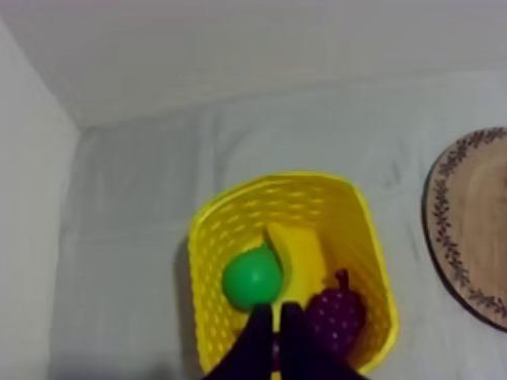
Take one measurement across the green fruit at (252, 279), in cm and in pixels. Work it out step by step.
Actual span: about 7.1 cm
Edges: (225, 294), (280, 265)
Span in the image = sqrt((280 - 225)^2 + (294 - 265)^2) = 62 px
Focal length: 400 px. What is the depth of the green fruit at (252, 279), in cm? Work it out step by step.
Distance = focal length * actual span / span in the image = 400 * 7.1 / 62 = 45.8 cm
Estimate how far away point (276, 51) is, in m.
0.568
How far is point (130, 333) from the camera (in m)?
0.476
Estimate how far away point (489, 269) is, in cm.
44.7
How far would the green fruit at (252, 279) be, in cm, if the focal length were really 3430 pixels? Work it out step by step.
Distance = focal length * actual span / span in the image = 3430 * 7.1 / 62 = 392.8 cm
